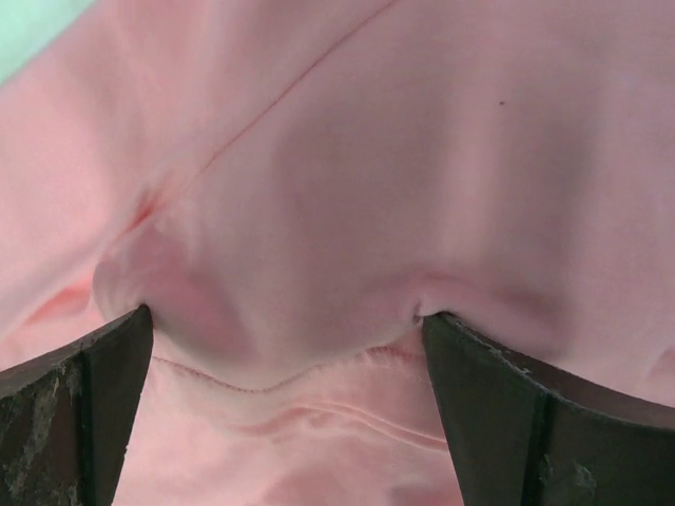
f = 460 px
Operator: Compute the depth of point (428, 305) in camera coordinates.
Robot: 13.9 cm.
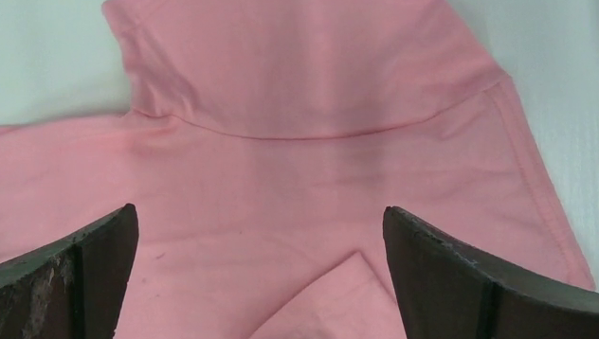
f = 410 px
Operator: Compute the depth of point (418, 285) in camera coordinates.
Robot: 11.9 cm.
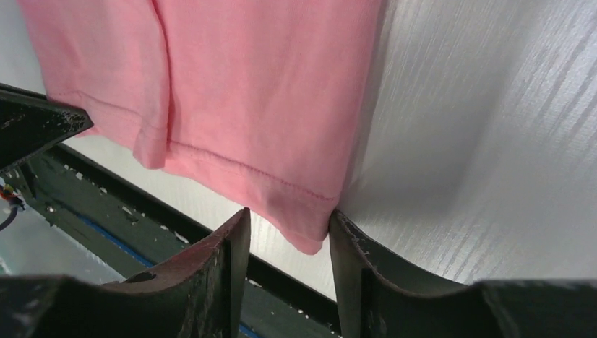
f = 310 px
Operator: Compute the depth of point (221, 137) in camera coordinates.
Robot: 15.8 cm.
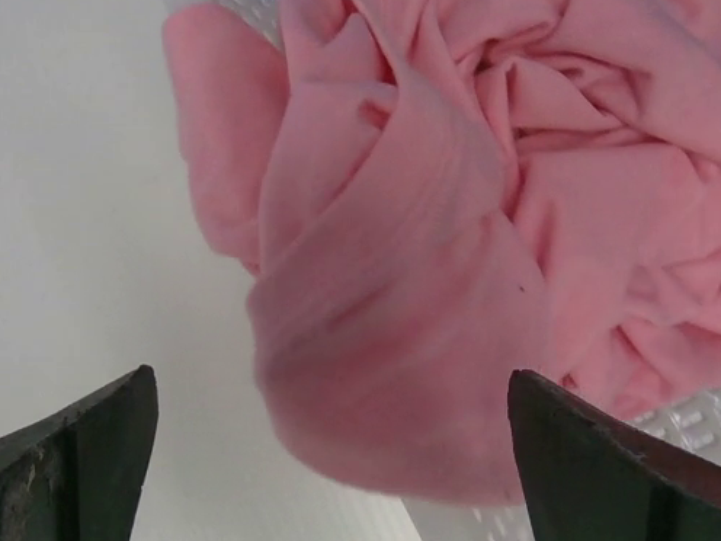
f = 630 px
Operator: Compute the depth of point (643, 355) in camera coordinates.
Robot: 22.9 cm.
